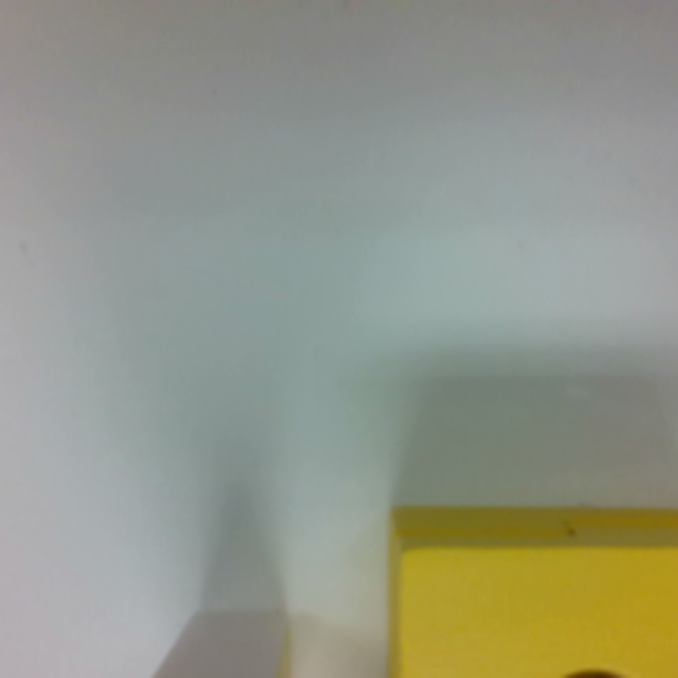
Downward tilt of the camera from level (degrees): 89 degrees
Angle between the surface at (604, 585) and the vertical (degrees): 88 degrees
